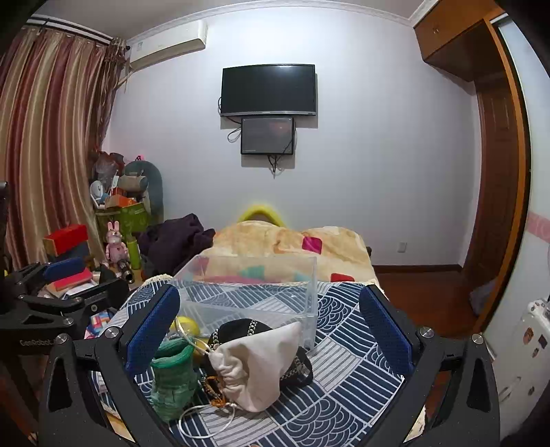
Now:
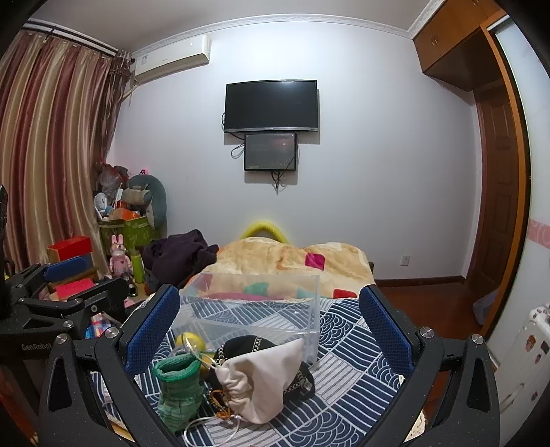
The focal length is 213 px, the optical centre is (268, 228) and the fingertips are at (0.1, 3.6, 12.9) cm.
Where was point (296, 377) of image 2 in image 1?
[293, 362]
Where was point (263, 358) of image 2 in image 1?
[258, 342]
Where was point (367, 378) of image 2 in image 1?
[366, 364]
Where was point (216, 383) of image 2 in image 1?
[210, 369]
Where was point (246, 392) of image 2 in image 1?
[242, 378]
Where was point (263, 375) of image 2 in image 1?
[258, 361]
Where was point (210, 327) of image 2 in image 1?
[205, 311]
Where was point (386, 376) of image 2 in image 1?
[385, 363]
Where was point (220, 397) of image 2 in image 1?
[215, 384]
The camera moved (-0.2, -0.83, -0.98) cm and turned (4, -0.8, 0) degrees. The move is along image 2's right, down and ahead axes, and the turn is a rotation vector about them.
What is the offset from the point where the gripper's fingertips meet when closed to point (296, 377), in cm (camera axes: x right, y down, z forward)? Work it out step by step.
In image 1: (293, 362)
Lens distortion: too large to triangulate
Estimated depth ≈ 21.6 cm
Right of the camera ≈ 3.5 cm
Down from the camera ≈ 18.5 cm
From the fingertips = (right, down, depth) - fingertips = (3.5, 18.5, 21.6) - (0.1, 3.6, 12.9) = (3.4, 14.9, 8.7) cm
Is that point where the fingertips would close? no
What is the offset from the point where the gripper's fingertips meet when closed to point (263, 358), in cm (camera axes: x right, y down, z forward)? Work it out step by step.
In image 1: (258, 342)
Lens distortion: too large to triangulate
Estimated depth ≈ 18.3 cm
Right of the camera ≈ -0.5 cm
Down from the camera ≈ 12.9 cm
From the fingertips = (right, down, depth) - fingertips = (-0.5, 12.9, 18.3) - (0.1, 3.6, 12.9) = (-0.6, 9.3, 5.4) cm
Is that point where the fingertips would close? no
